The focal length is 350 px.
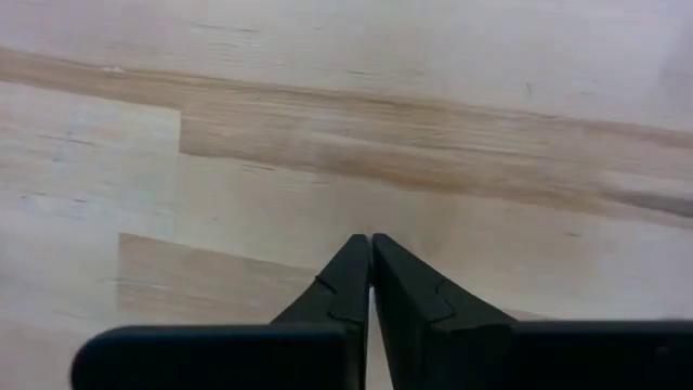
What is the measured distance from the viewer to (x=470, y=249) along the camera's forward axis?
0.286 ft

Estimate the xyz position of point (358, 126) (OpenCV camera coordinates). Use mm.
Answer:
(3, -15, 83)

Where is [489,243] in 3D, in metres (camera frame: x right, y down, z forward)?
(0.036, 0.013, 0.086)

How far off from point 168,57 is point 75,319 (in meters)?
0.08

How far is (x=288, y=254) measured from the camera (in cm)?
8.9

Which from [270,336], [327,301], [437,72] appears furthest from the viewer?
[437,72]

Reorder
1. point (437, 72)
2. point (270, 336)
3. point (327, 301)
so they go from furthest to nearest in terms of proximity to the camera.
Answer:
point (437, 72)
point (327, 301)
point (270, 336)

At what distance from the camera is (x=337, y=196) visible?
0.09 metres

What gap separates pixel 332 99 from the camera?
3.47 inches

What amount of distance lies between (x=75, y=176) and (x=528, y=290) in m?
0.12

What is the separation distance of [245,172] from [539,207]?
0.07 metres

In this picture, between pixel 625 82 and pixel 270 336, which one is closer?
pixel 270 336

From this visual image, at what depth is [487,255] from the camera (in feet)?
0.28

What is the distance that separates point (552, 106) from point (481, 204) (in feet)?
0.09

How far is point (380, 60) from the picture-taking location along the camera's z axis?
86mm

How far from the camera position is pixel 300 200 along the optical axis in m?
0.09

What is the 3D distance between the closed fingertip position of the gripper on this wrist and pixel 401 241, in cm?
2.1

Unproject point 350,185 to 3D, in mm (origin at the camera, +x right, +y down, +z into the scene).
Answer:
(1, -1, 86)

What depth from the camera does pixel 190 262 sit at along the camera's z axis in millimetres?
92

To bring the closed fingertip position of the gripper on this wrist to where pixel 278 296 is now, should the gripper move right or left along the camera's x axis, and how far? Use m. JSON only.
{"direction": "left", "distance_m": 0.028}

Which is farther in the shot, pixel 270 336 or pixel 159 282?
pixel 159 282

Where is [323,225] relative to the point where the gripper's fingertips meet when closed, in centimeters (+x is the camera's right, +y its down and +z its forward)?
(-1.6, -1.0, -2.1)

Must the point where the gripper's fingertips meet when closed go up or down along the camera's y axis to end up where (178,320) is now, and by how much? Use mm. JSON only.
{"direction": "down", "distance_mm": 17}

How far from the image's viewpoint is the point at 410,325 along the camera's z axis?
0.229 ft

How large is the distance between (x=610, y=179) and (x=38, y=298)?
152 mm

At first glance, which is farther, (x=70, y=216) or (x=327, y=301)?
(x=70, y=216)
